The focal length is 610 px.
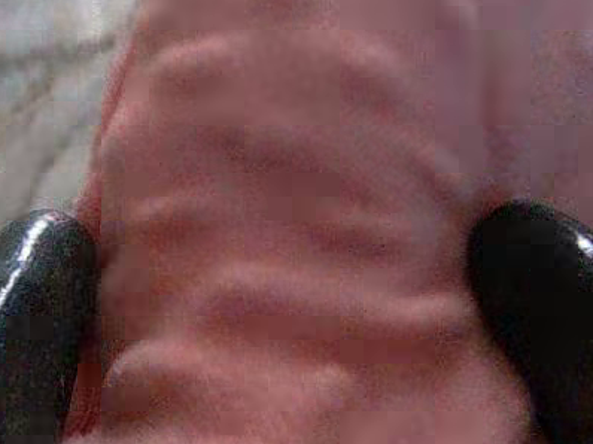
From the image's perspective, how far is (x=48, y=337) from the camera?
2.97 inches

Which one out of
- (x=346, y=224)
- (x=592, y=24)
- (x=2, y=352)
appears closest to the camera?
(x=2, y=352)

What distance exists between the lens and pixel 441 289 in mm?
90

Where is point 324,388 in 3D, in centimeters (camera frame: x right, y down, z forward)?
(0.3, 2.1, 7.7)

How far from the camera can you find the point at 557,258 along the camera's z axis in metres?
0.083

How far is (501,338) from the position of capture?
89mm

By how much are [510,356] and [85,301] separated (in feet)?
0.199

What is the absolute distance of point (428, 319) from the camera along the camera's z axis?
8.7 centimetres

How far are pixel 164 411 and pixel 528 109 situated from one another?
7.6 centimetres

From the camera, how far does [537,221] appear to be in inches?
3.53

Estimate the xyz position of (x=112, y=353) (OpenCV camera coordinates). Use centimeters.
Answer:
(-2.6, 1.9, 8.5)

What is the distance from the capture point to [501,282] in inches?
3.55

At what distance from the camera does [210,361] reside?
0.248 ft

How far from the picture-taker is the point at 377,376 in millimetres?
81

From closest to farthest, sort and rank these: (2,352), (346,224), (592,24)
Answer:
(2,352) → (346,224) → (592,24)

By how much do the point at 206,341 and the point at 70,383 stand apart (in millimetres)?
21

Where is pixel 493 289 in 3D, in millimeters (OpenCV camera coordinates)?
(29, 10, 91)

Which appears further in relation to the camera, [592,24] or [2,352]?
[592,24]

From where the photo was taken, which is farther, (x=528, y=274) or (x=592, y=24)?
(x=592, y=24)

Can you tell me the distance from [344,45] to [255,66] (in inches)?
0.56
